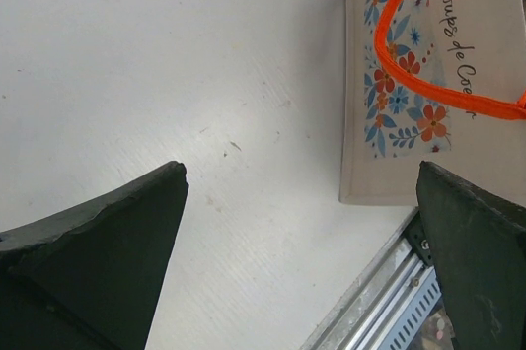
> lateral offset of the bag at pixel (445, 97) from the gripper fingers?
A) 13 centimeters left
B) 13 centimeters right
B)
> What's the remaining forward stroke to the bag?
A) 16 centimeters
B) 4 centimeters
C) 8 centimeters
A)
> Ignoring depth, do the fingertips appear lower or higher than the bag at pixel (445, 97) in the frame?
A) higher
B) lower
B)
